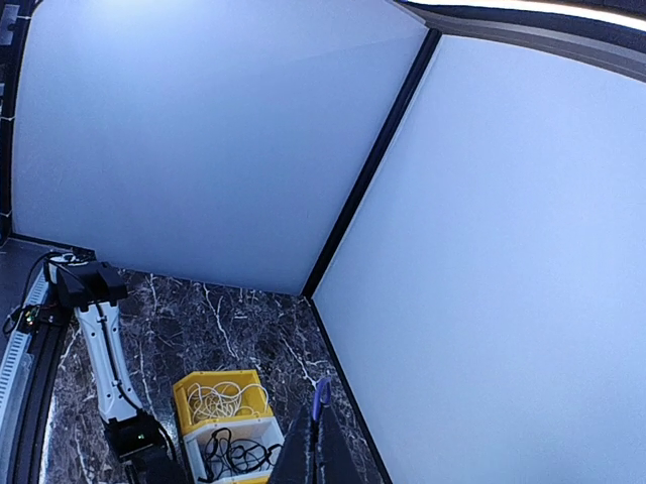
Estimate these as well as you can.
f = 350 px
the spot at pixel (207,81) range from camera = 74.8 cm
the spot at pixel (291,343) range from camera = 94.0 cm
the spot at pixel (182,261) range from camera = 100.4 cm
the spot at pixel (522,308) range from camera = 51.8 cm
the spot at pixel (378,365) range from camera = 82.5 cm
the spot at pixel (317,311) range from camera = 113.9 cm
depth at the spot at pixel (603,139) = 41.1 cm
